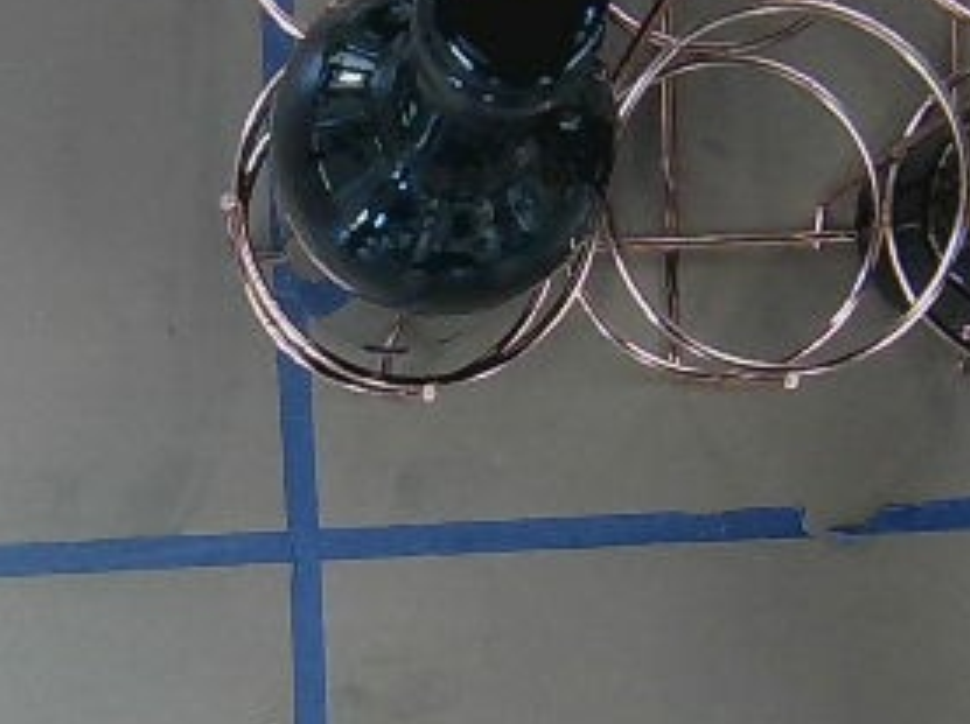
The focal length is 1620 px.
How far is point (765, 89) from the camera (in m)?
0.488
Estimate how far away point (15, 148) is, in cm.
48.6
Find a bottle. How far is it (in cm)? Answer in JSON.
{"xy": [442, 99], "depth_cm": 24.8}
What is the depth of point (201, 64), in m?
0.485
